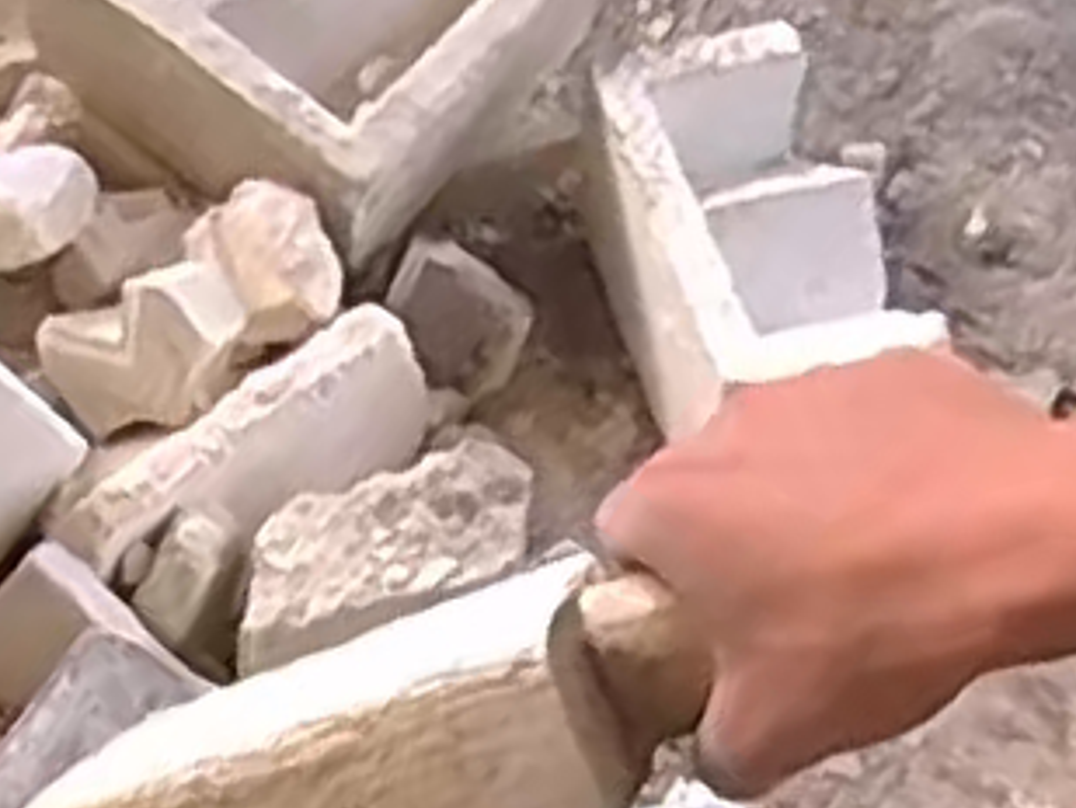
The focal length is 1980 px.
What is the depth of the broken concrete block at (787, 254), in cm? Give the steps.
Endpoints: (684, 40), (798, 375)
True span ≈ 16.0 cm
Apparent span = √((798 − 684)² + (375 − 40)²) = 354 px
Distance = focal length × true span / apparent span = 1980 × 16.0 / 354 = 89.5 cm
